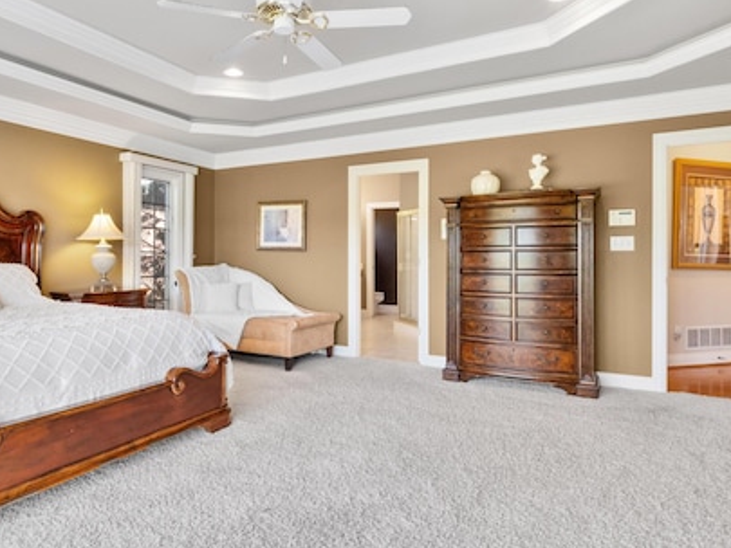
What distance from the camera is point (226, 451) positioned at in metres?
2.84

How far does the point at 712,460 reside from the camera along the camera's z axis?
3039 mm

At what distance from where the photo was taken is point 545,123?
481cm

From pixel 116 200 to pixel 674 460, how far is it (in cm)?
484

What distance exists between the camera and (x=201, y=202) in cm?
608

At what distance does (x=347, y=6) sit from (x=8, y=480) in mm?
3035

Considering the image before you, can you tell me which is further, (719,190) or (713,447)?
(719,190)

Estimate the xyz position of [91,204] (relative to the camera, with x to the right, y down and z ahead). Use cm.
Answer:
(-262, -66, 466)

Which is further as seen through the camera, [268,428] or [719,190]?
[719,190]

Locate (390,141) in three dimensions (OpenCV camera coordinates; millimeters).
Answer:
(232, -1370, 5413)

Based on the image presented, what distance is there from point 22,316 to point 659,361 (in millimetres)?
4669

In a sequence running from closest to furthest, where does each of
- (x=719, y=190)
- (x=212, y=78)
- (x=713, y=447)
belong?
(x=713, y=447) < (x=212, y=78) < (x=719, y=190)

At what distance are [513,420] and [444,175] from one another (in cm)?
251

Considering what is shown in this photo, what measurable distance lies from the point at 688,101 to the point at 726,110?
261 millimetres

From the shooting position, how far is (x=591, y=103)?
15.1ft

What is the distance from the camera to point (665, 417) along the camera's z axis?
3.80 metres

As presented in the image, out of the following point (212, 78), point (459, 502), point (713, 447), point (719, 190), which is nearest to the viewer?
point (459, 502)

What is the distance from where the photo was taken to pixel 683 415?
3.86 metres

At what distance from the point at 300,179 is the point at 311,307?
1.46 metres

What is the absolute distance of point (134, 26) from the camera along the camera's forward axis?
10.6 feet

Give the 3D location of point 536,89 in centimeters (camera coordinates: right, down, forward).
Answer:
(132, -146, 426)

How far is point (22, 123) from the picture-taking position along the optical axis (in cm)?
404

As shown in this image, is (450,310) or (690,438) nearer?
(690,438)
